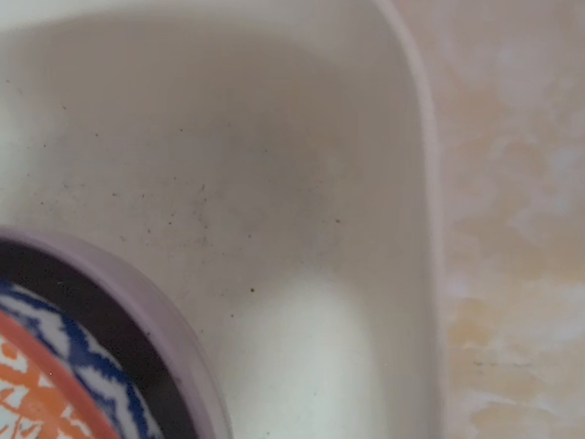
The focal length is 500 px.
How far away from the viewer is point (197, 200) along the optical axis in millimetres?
176

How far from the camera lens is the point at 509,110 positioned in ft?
0.578

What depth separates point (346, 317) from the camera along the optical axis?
16.7 cm

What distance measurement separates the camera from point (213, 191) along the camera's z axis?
0.578ft

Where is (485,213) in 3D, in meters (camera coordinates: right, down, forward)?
(0.056, -0.001, 0.171)

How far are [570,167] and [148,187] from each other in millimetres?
133

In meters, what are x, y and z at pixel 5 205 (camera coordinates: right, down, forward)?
(-0.113, -0.005, 0.178)

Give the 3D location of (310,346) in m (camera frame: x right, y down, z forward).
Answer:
(0.004, 0.039, 0.166)

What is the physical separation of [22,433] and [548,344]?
0.493ft

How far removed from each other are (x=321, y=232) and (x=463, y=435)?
0.071 metres

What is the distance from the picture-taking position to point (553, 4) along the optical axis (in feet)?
0.593

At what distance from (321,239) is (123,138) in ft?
0.265

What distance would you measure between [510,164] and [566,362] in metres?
0.057

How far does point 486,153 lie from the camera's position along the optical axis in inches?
6.85

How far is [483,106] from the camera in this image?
0.177 meters

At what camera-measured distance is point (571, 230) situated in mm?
169

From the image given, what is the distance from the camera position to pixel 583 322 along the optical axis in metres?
0.165
